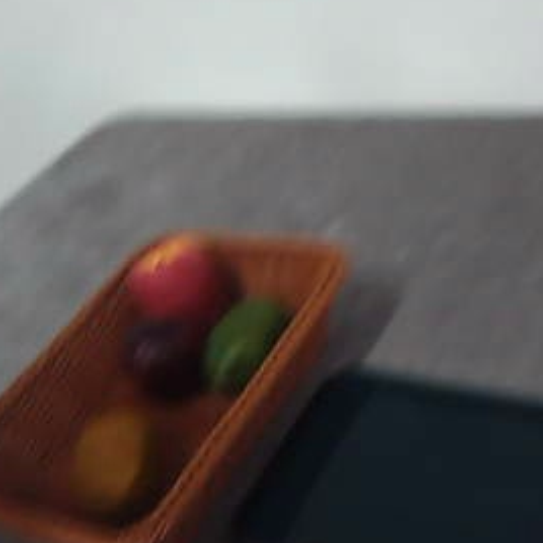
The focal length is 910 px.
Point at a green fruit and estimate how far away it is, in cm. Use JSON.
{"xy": [248, 333], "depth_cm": 61.5}
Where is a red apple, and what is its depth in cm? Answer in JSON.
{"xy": [179, 278], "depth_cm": 66.6}
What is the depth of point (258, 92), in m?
0.991
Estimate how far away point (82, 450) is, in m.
0.571
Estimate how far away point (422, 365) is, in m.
0.630
